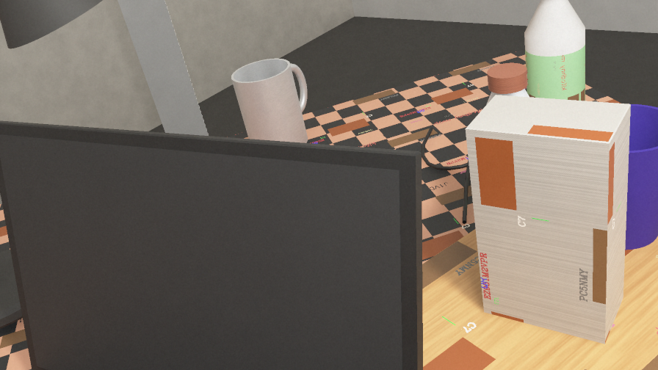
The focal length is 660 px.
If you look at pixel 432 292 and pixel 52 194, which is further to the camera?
pixel 432 292

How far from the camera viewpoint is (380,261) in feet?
1.173

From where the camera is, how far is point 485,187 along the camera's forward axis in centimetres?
46.8

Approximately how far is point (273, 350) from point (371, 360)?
0.230ft

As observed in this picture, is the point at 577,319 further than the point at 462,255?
No

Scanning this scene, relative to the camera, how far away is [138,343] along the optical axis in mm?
480

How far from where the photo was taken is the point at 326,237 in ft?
1.219

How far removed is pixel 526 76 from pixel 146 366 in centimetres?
35.9

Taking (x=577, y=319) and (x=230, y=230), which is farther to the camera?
(x=577, y=319)

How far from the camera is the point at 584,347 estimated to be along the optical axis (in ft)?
1.589

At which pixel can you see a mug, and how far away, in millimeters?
[272,100], 806 millimeters

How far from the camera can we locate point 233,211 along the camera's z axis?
40.2 cm

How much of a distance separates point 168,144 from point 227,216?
0.060 m

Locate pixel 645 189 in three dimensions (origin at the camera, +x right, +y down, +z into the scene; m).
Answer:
(0.252, 0.003, 0.525)

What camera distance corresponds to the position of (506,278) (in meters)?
0.502

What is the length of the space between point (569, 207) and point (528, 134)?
0.058 m

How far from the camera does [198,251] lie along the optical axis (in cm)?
42.5

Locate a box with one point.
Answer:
(551, 211)

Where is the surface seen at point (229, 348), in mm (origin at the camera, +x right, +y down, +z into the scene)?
(-65, 107, 433)
